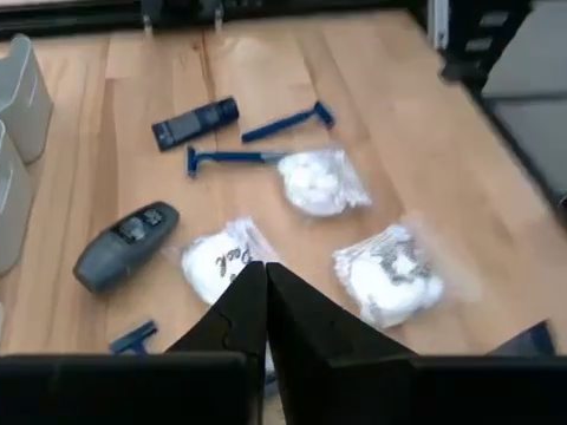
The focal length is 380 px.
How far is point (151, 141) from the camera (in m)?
0.451
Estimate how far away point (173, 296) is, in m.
0.341
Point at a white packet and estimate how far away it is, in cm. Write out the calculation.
Location: (324, 187)
Edge pixels: (285, 193), (355, 172)
Size in pixels = √((355 - 285)² + (193 - 172)²) = 73 px
Physical size ≈ 7.8 cm
Distance = focal length · physical size / size in pixels = 380 · 7.8 / 73 = 40.6 cm
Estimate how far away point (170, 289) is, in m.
0.345
